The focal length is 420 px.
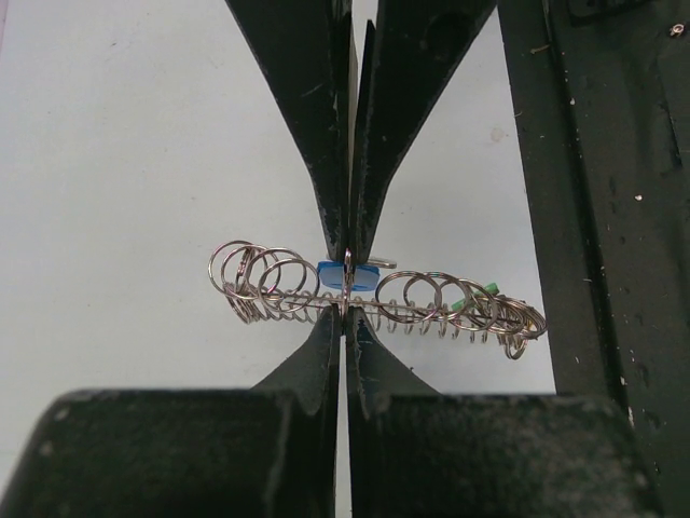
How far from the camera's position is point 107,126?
1.716ft

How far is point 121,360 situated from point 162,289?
0.292 ft

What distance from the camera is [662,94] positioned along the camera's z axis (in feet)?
1.006

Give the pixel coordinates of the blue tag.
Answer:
(362, 277)

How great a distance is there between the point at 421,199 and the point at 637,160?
0.529 feet

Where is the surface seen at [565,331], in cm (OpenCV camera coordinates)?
(15.9, 5.1, 30.7)

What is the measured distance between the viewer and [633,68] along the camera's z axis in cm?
31.7

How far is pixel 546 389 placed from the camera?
0.302 m

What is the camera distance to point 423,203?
0.360 metres

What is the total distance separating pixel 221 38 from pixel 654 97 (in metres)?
0.434

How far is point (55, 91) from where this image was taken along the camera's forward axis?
572 mm

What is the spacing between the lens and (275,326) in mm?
389

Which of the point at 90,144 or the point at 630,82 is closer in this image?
the point at 630,82

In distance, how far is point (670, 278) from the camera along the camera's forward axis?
28.4 cm

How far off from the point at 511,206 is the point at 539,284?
0.065 metres

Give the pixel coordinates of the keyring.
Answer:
(431,308)

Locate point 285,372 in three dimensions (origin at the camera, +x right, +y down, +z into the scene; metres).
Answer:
(-0.013, 0.023, 0.089)

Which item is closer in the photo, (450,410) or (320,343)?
(450,410)

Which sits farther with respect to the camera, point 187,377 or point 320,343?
point 187,377
